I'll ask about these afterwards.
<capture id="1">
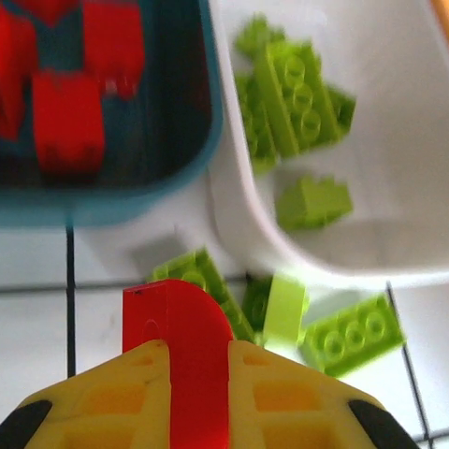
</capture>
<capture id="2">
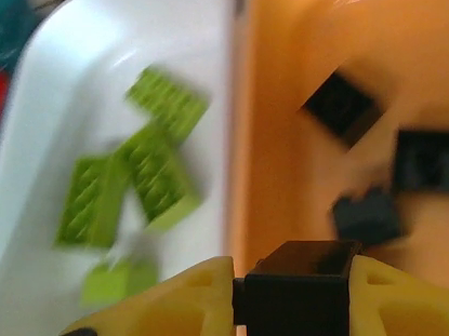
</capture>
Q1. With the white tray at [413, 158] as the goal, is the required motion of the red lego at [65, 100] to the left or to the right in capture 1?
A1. right

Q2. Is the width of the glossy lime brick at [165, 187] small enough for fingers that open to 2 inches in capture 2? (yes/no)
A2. yes

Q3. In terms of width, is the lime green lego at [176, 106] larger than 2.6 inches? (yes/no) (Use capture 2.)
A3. no

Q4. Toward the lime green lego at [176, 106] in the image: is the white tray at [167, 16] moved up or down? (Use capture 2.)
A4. down

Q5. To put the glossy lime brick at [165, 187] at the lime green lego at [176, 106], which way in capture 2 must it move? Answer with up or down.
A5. up

